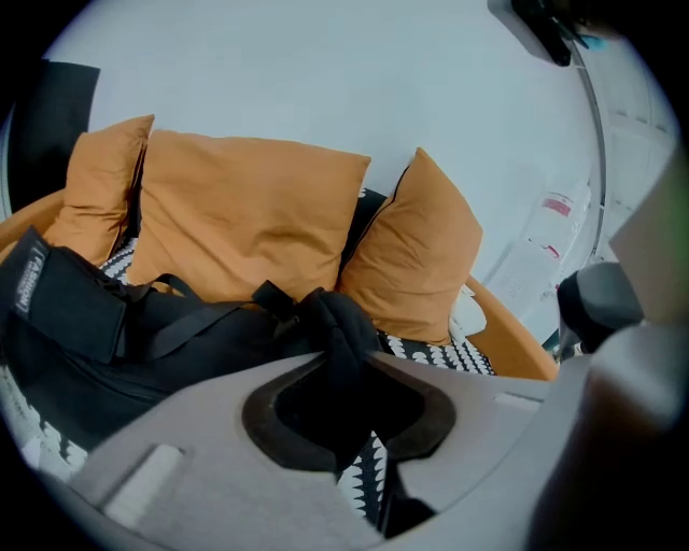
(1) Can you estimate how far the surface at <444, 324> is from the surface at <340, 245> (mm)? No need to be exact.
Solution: ~376 mm
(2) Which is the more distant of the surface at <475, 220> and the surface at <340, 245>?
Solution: the surface at <475, 220>
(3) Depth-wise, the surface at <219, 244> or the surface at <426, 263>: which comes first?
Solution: the surface at <219, 244>
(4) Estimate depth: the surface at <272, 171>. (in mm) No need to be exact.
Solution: ~245 mm
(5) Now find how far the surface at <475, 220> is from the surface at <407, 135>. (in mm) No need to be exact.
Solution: ~367 mm
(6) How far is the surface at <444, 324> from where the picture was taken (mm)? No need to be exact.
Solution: ~425 mm
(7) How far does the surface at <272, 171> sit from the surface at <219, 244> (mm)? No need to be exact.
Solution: ~160 mm
